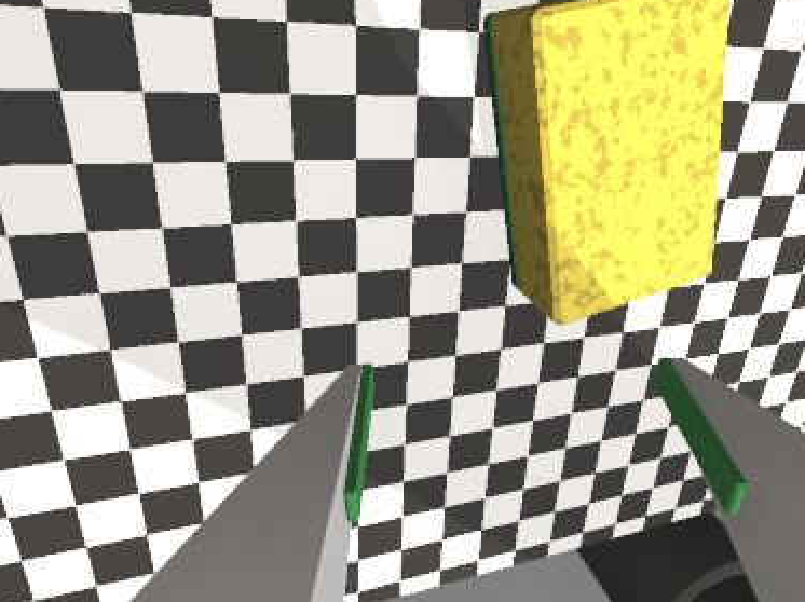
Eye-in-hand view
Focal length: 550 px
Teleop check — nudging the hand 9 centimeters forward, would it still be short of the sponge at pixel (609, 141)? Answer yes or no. No
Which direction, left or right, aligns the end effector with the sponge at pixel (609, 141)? Right
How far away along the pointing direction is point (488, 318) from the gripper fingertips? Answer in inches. Approx. 3.7 inches
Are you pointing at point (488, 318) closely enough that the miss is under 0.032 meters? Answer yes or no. No
